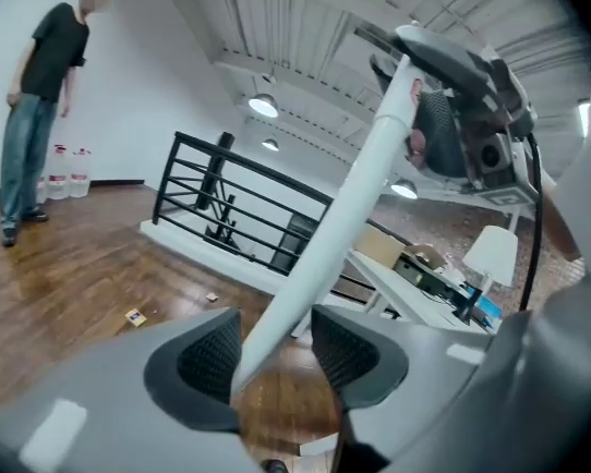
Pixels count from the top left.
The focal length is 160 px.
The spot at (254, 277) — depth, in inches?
About 56.3 in.
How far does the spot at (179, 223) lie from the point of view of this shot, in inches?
About 50.8 in.
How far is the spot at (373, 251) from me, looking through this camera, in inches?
About 30.7 in.
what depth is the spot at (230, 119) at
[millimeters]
About 4052 mm.
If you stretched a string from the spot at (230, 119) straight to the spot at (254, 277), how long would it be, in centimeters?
About 496.2 cm.
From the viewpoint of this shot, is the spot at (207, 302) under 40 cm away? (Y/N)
N.
